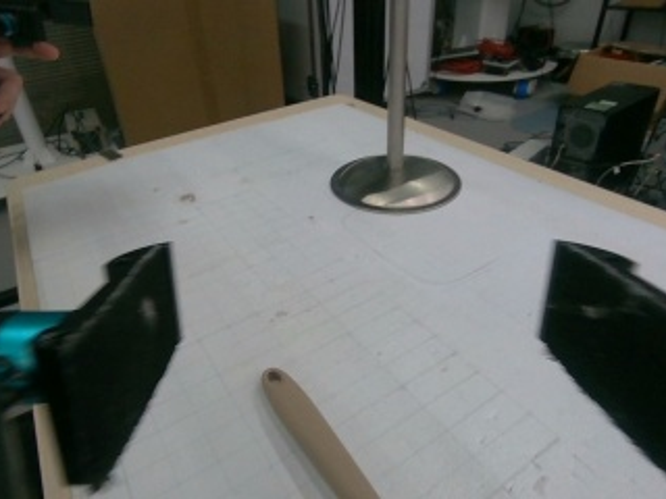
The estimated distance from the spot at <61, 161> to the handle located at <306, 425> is 2222 mm.
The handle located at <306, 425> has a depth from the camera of 261 mm.
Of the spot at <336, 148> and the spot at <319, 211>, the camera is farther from the spot at <336, 148>.
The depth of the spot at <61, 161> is 2030 mm.
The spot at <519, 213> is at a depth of 462 mm.
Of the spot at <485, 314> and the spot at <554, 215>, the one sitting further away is the spot at <554, 215>.
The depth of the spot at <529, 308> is 347 mm.
